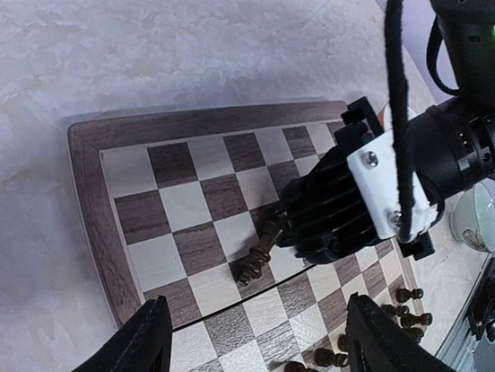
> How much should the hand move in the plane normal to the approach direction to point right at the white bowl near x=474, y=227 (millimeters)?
right by 324 mm / down by 173 mm
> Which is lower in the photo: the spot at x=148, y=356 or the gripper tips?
the spot at x=148, y=356
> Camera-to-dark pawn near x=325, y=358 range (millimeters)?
208 mm
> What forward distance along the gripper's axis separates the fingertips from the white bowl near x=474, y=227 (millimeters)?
231 mm
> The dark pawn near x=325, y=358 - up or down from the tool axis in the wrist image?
down
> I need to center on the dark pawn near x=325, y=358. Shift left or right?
right
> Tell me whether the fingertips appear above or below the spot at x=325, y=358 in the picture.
above
